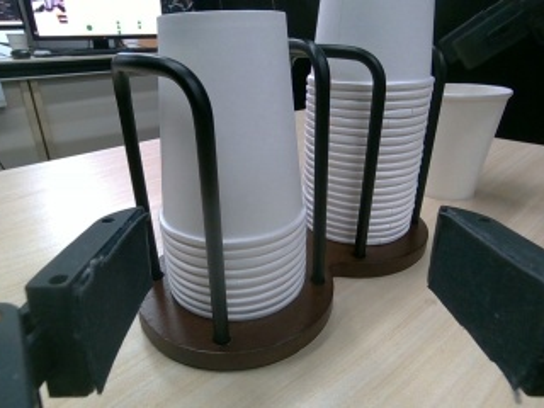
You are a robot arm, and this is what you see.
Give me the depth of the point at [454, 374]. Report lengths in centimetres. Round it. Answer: I'd estimate 16 cm.
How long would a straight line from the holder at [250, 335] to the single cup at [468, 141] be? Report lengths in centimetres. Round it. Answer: approx 25 cm
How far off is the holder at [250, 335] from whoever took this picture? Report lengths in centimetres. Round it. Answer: 17 cm from the camera.
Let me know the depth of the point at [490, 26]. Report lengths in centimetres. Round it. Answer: Maybe 25 cm.
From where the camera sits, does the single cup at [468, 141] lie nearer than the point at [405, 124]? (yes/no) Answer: No
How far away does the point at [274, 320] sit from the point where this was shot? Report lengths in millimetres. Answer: 175 mm, roughly.
